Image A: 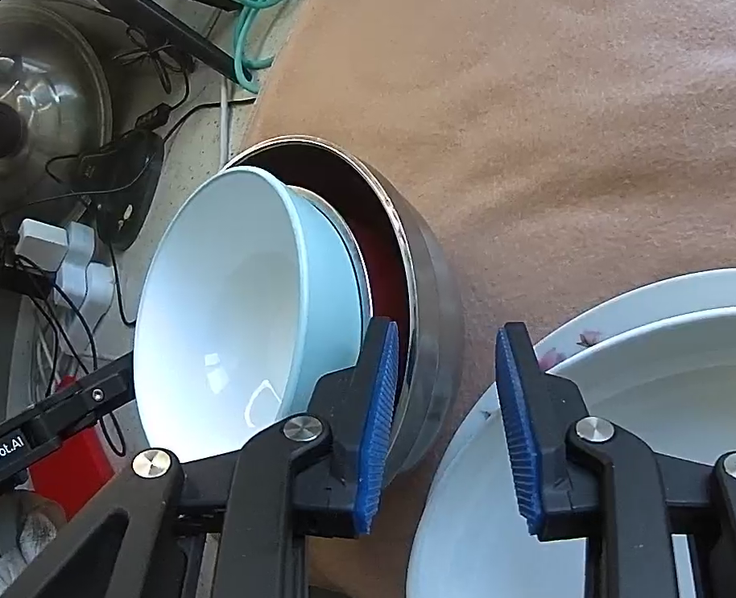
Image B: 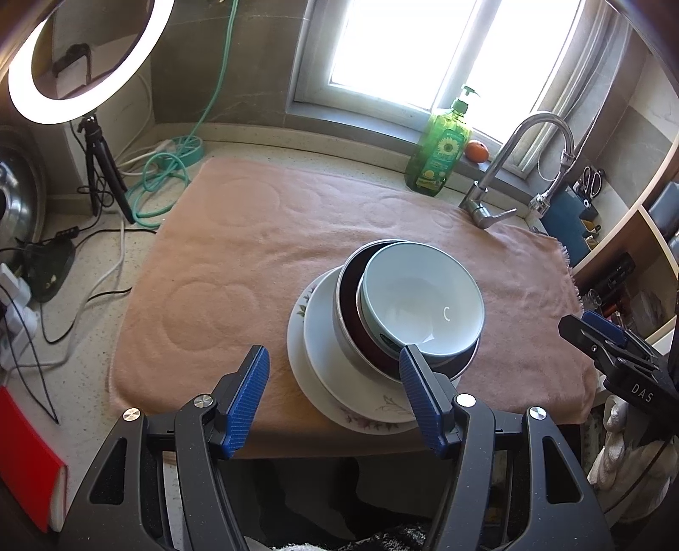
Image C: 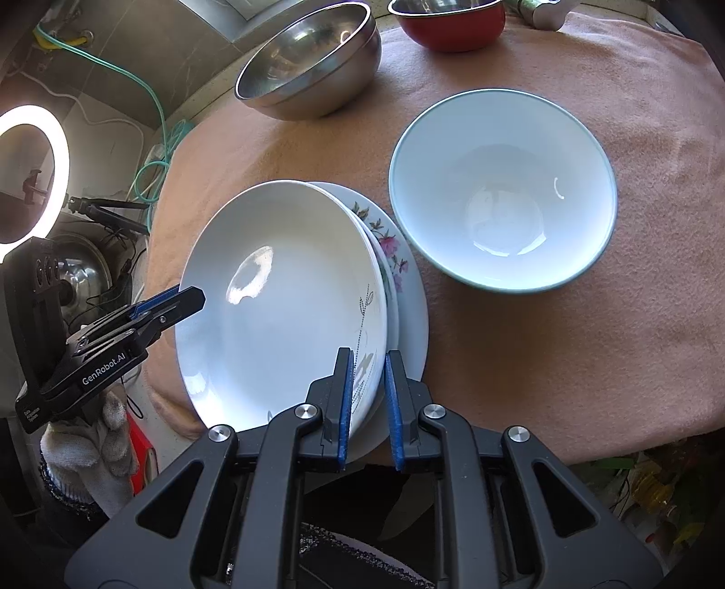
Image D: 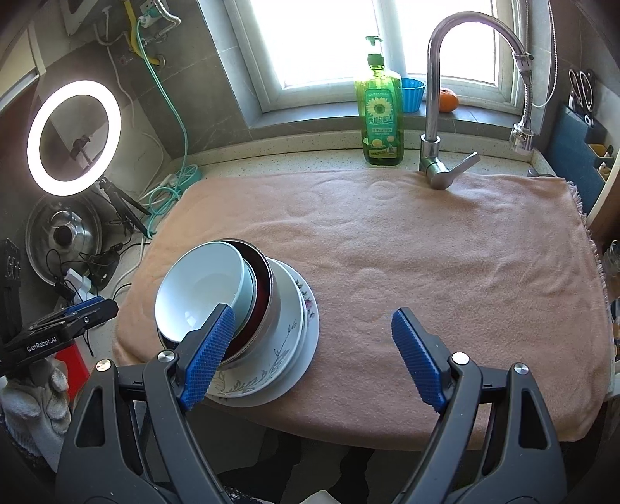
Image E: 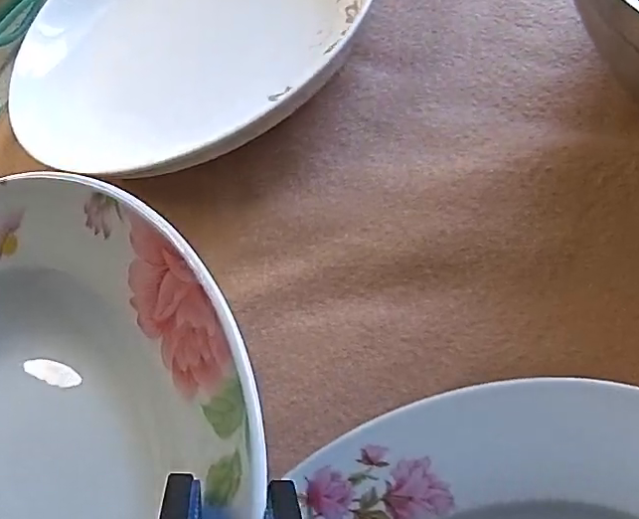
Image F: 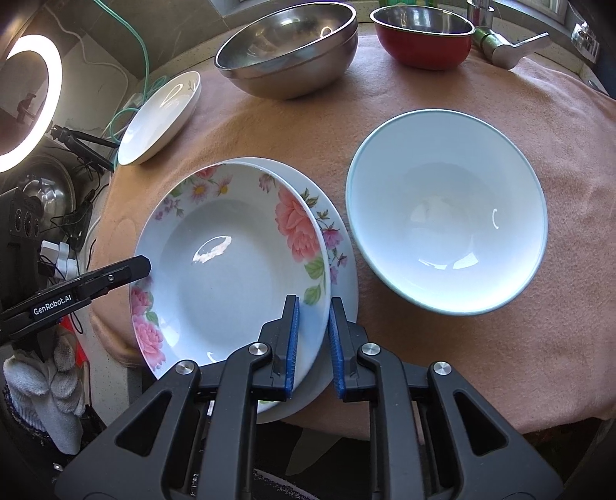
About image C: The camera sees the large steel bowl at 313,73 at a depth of 151 millimetres.
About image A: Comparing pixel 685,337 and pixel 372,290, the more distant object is pixel 372,290.
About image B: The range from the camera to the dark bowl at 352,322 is 187 millimetres.
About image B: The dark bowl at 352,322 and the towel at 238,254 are 202 millimetres apart.
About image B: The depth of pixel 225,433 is 65 millimetres.
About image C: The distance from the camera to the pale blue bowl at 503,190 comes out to 130 millimetres.
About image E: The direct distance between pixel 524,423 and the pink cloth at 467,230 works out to 69 millimetres.
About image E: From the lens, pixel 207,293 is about 123 millimetres away.
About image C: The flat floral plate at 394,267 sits 150 millimetres from the camera.
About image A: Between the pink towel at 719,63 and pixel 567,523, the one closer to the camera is pixel 567,523.
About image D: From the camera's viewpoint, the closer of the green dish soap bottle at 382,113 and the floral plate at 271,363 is the floral plate.
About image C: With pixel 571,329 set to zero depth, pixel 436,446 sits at -58 millimetres.
